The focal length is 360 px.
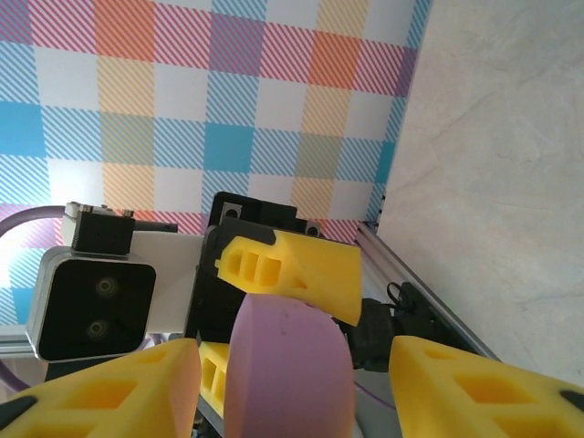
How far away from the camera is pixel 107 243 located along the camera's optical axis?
0.513 feet

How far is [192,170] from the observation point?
662 millimetres

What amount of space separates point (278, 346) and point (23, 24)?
2.216 ft

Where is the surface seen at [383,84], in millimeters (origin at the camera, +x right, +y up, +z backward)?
(181, 257, -675)

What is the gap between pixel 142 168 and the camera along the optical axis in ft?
2.110

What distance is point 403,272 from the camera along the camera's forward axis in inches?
23.66

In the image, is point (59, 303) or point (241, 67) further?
point (241, 67)

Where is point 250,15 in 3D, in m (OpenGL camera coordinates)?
(-0.061, 0.336, -0.585)

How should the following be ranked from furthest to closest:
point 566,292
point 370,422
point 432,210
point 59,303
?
point 370,422, point 432,210, point 566,292, point 59,303

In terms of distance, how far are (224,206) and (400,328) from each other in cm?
38.6

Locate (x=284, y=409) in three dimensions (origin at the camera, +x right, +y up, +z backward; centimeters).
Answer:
(-0.1, -3.8, -7.2)

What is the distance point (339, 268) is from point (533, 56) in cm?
40.9

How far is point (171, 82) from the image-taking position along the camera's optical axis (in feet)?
1.966

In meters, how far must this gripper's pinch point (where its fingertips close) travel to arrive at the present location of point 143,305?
0.095

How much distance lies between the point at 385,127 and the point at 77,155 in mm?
569

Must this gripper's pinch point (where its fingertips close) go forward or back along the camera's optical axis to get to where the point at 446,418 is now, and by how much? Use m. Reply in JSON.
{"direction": "back", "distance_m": 0.028}

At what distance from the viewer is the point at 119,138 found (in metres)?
0.616

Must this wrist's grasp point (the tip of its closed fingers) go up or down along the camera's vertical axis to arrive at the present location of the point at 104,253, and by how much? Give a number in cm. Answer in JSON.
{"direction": "up", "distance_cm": 2.1}

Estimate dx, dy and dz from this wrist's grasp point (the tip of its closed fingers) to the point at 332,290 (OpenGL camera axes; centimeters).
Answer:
(1.2, 1.4, -1.5)

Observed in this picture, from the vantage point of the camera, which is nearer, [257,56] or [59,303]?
[59,303]

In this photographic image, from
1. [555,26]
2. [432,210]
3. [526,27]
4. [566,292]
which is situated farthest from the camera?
[432,210]

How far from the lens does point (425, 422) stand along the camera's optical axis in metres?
0.074

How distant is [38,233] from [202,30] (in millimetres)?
461

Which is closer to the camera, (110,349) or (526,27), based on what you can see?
(110,349)

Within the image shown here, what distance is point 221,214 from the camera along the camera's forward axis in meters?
0.183

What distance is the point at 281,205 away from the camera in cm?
18.5

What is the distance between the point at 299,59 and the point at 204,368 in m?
0.594
